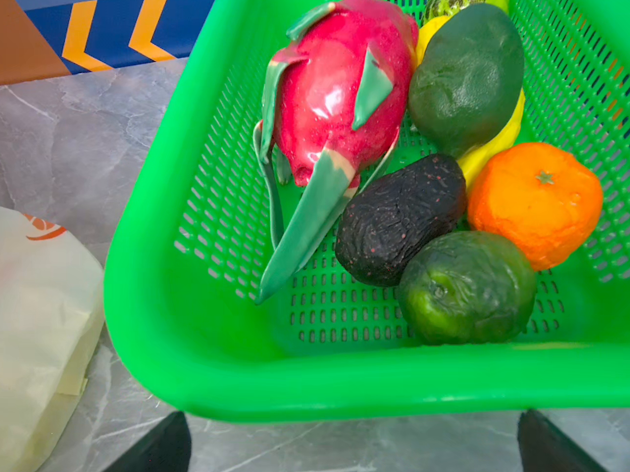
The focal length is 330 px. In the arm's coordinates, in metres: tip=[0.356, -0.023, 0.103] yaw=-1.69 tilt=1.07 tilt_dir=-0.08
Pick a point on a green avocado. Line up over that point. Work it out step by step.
Green avocado: at (470, 71)
Going straight down, the gripper lands at: (365, 450)
Offset right in the image ≈ 0.063 m
Offset up in the image ≈ 0.149 m
Image right, in the arm's axes = (cos(yaw), sin(yaw)) = (cos(-1.69), sin(-1.69)) = (-0.119, -0.993)
Image up, in the arm's axes = (-sin(yaw), cos(yaw)) = (0.993, -0.119)
Move = offset right · image right + offset up · image up = 0.063 · (-0.119, -0.993) + 0.149 · (0.993, -0.119) = (0.140, -0.080) m
New position = tip + move = (0.356, -0.023) + (0.140, -0.080) = (0.496, -0.103) m
Length of the move = √(0.140² + (-0.080)²) = 0.161 m
Lined up before the move (within 0.02 m)? 0.161 ≥ 0.02, so no
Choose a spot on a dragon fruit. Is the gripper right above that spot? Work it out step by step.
Dragon fruit: at (340, 75)
Going straight down, the gripper lands at: (365, 450)
Offset right in the image ≈ -0.003 m
Offset up in the image ≈ 0.153 m
Image right, in the arm's axes = (cos(yaw), sin(yaw)) = (cos(-1.69), sin(-1.69)) = (-0.119, -0.993)
Image up, in the arm's axes = (-sin(yaw), cos(yaw)) = (0.993, -0.119)
Move = offset right · image right + offset up · image up = -0.003 · (-0.119, -0.993) + 0.153 · (0.993, -0.119) = (0.152, -0.015) m
New position = tip + move = (0.356, -0.023) + (0.152, -0.015) = (0.508, -0.038) m
Length of the move = √(0.152² + (-0.015)²) = 0.153 m
Lined up (within 0.02 m)? 0.153 ≥ 0.02, so no
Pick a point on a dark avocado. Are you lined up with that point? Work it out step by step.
Dark avocado: at (408, 208)
Going straight down, the gripper lands at: (365, 450)
Offset right in the image ≈ 0.028 m
Offset up in the image ≈ 0.093 m
Image right, in the arm's axes = (cos(yaw), sin(yaw)) = (cos(-1.69), sin(-1.69)) = (-0.119, -0.993)
Image up, in the arm's axes = (-sin(yaw), cos(yaw)) = (0.993, -0.119)
Move = offset right · image right + offset up · image up = 0.028 · (-0.119, -0.993) + 0.093 · (0.993, -0.119) = (0.089, -0.039) m
New position = tip + move = (0.356, -0.023) + (0.089, -0.039) = (0.445, -0.062) m
Length of the move = √(0.089² + (-0.039)²) = 0.097 m
Lined up (within 0.02 m)? 0.097 ≥ 0.02, so no
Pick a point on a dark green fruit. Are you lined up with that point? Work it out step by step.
Dark green fruit: at (467, 284)
Going straight down, the gripper lands at: (365, 450)
Offset right in the image ≈ 0.048 m
Offset up in the image ≈ 0.052 m
Image right, in the arm's axes = (cos(yaw), sin(yaw)) = (cos(-1.69), sin(-1.69)) = (-0.119, -0.993)
Image up, in the arm's axes = (-sin(yaw), cos(yaw)) = (0.993, -0.119)
Move = offset right · image right + offset up · image up = 0.048 · (-0.119, -0.993) + 0.052 · (0.993, -0.119) = (0.046, -0.054) m
New position = tip + move = (0.356, -0.023) + (0.046, -0.054) = (0.402, -0.077) m
Length of the move = √(0.046² + (-0.054)²) = 0.071 m
Lined up (within 0.02 m)? 0.071 ≥ 0.02, so no
